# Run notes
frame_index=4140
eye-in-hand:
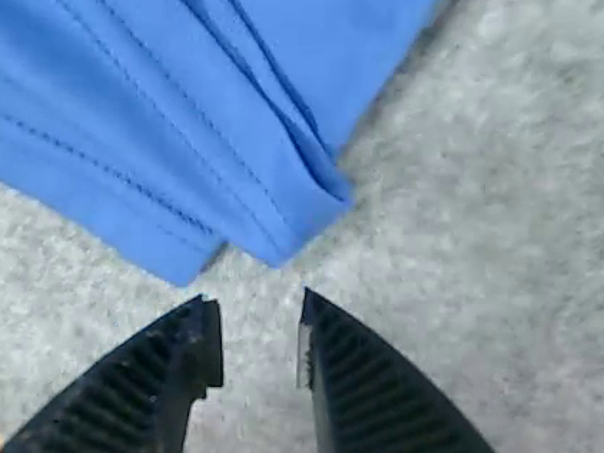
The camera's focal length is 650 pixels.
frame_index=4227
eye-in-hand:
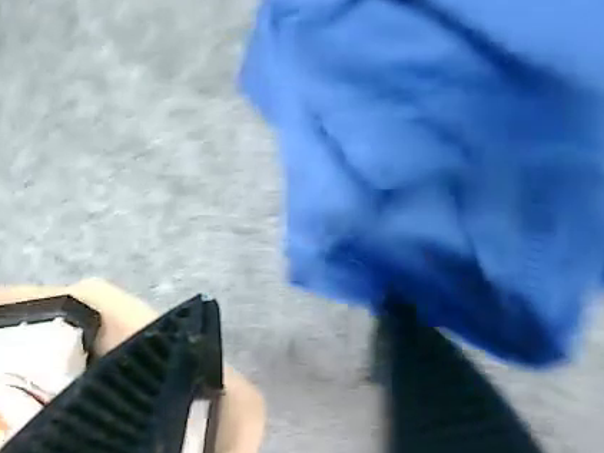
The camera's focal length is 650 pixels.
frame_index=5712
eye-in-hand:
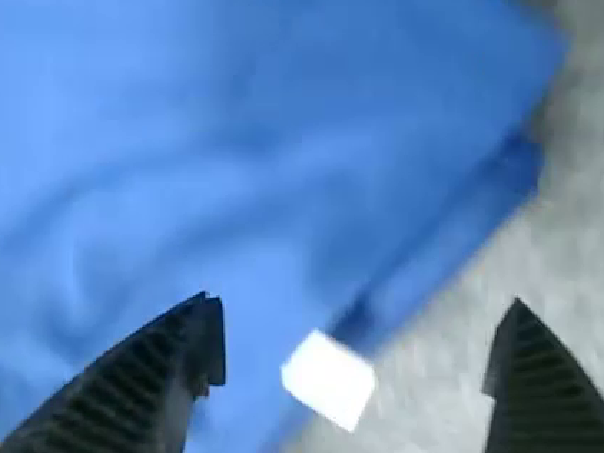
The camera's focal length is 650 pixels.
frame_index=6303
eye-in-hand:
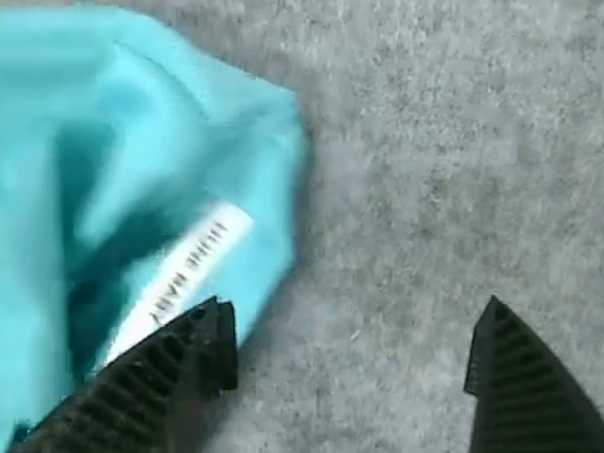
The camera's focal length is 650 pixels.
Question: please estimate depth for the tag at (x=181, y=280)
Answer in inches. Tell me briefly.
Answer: 5.6 inches from the camera.

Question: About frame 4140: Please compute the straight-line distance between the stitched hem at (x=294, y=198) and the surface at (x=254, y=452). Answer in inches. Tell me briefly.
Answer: About 3.5 inches apart.

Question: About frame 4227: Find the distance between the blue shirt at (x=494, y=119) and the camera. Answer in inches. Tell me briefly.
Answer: Depth: 5.4 inches.

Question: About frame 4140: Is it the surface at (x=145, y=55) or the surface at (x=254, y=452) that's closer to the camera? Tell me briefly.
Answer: The surface at (x=145, y=55) is the nearer one.

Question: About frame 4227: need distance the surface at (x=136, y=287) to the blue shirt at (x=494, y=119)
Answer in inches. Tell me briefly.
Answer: 4.8 inches or so.

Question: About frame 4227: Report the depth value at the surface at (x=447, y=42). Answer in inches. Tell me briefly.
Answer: Looks like 5.1 inches.

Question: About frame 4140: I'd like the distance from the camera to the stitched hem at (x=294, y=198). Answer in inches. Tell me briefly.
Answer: The stitched hem at (x=294, y=198) sits about 5.8 inches away.

